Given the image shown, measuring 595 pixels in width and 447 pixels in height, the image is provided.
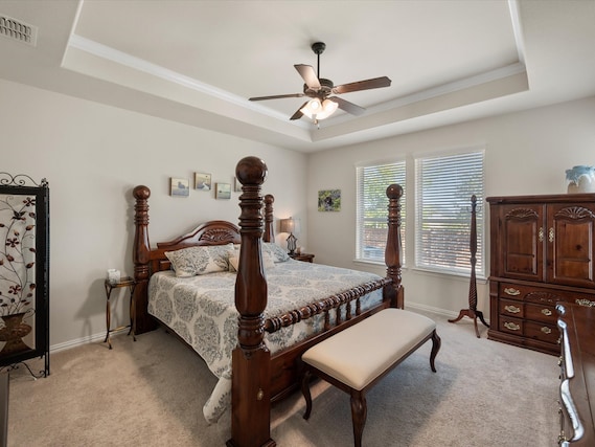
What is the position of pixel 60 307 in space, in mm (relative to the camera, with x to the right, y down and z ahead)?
(-2433, 855, 2789)

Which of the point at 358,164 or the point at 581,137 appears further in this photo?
the point at 358,164

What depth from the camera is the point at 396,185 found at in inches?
120

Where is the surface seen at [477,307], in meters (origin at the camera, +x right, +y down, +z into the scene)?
(2.26, 1.06, 3.72)

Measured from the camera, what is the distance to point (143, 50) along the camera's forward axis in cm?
253

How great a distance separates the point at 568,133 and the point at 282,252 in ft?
11.4

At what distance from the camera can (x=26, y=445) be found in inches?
64.0

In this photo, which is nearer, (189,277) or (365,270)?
(189,277)

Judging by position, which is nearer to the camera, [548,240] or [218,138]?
[548,240]

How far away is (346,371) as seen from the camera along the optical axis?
1.69m

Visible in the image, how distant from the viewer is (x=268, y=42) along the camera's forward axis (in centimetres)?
246

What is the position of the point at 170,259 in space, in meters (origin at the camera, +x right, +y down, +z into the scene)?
(-1.47, 0.41, 3.21)

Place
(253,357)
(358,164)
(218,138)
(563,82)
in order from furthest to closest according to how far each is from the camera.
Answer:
1. (358,164)
2. (218,138)
3. (563,82)
4. (253,357)

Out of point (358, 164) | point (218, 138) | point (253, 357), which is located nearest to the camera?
point (253, 357)

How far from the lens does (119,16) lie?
82.5 inches

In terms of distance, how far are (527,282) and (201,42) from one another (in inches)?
154

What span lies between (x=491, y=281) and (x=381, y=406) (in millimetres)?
2062

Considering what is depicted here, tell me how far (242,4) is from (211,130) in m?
2.13

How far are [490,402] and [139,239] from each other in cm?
357

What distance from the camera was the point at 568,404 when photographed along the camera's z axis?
0.89m

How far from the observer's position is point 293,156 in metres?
5.26

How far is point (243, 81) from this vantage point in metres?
3.12

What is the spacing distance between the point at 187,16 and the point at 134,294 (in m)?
2.78
